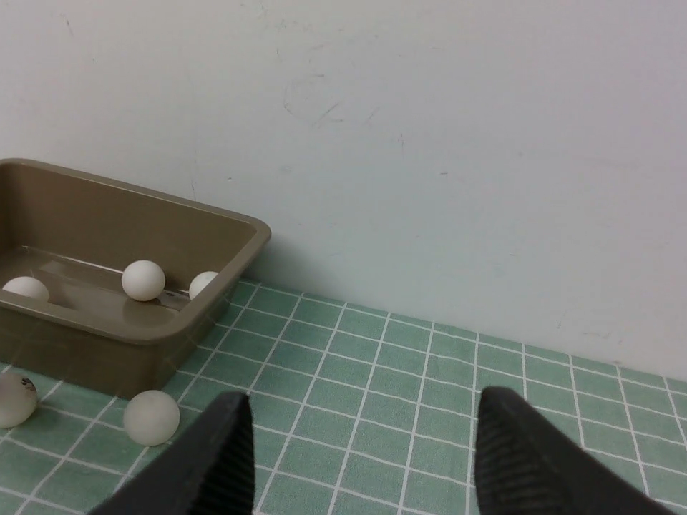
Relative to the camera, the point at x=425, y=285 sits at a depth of 68 cm.
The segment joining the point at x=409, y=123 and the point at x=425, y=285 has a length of 17 cm.
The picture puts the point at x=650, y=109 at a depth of 55 cm.
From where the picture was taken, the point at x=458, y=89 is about 58 cm away.
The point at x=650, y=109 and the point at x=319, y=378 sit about 37 cm from each other.
